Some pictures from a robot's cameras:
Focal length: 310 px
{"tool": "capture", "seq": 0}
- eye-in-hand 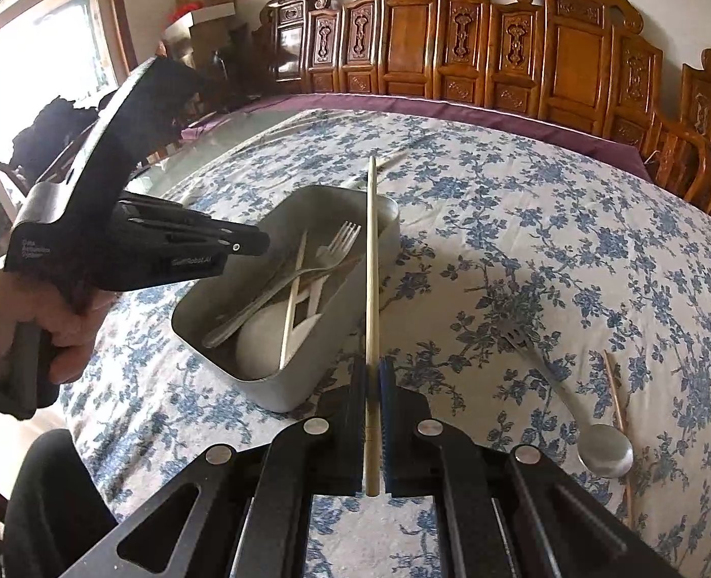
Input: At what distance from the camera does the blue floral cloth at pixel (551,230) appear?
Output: 30.8 centimetres
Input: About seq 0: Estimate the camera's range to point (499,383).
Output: 20.5 centimetres
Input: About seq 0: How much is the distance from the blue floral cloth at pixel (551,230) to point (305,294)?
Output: 28.2 centimetres
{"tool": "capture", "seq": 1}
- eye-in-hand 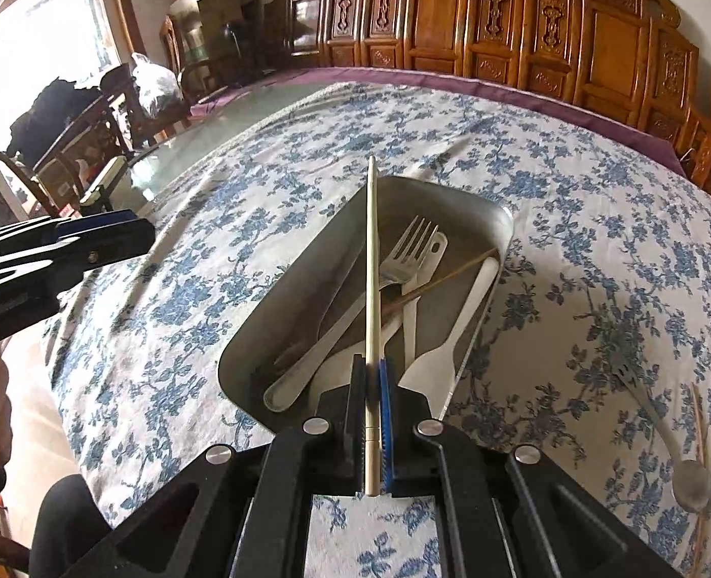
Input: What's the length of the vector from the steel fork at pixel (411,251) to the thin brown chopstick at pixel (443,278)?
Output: 3.3 centimetres
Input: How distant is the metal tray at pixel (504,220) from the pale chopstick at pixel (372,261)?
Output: 11.1 centimetres
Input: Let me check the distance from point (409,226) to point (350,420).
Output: 20.0 centimetres
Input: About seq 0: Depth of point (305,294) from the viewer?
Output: 27.4 centimetres
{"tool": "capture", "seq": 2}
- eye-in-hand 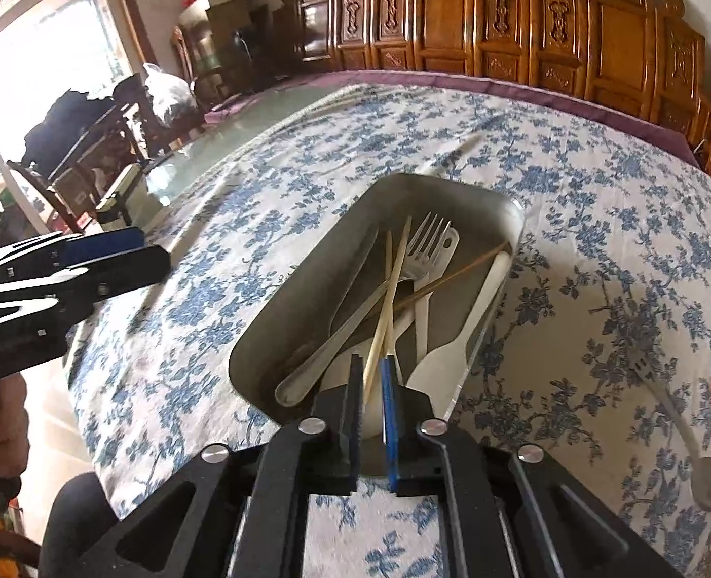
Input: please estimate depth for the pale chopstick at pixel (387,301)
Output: 20.7 centimetres
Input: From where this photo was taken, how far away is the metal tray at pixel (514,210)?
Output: 19.8 centimetres
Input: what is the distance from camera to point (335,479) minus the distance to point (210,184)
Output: -37.5 centimetres
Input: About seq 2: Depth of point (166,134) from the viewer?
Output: 128.8 centimetres
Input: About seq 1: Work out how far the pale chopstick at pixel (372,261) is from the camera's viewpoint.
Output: 16.5 centimetres
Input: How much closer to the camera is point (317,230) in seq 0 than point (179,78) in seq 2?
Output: 94.2 centimetres
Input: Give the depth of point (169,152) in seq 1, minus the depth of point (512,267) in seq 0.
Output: 27.6 centimetres
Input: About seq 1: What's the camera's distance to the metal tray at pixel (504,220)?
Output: 20.3 centimetres
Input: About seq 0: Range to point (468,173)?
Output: 40.7 centimetres
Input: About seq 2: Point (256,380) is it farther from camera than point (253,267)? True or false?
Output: false
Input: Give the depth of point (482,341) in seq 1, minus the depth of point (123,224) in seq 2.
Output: -21.7 centimetres
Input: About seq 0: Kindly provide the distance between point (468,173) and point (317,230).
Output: 23.6 centimetres
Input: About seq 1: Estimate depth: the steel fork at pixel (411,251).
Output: 24.1 centimetres
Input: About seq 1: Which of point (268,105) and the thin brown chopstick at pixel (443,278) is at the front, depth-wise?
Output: the thin brown chopstick at pixel (443,278)
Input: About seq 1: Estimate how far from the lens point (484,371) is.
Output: 19.0 centimetres
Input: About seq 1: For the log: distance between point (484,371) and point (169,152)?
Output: 71.2 centimetres
